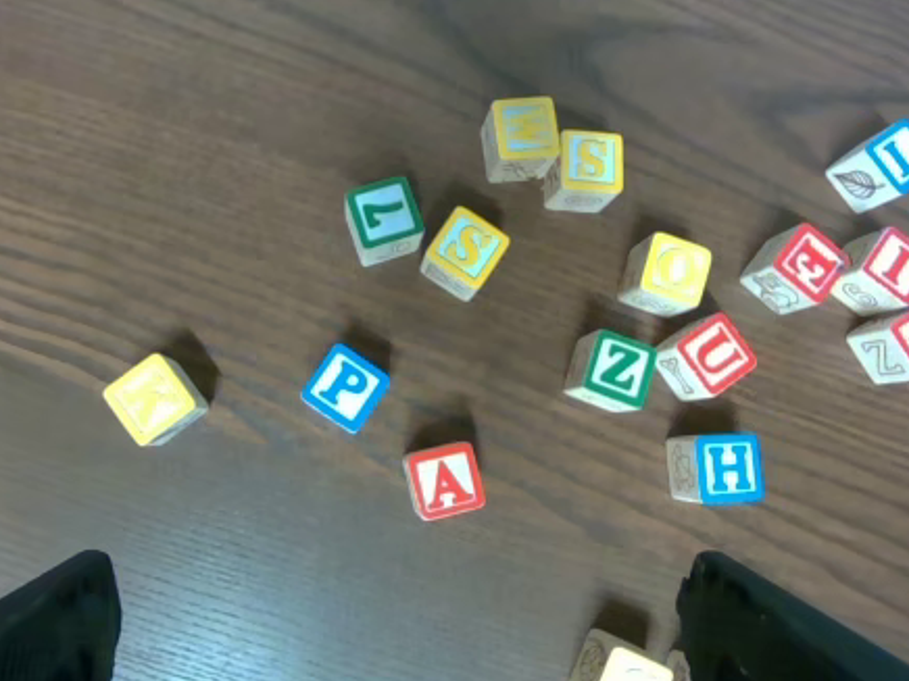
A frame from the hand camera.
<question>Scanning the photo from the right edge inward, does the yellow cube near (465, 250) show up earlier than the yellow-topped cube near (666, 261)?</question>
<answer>No</answer>
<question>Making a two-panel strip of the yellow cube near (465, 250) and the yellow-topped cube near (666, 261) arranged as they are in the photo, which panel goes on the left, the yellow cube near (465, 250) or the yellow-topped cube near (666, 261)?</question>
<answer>The yellow cube</answer>
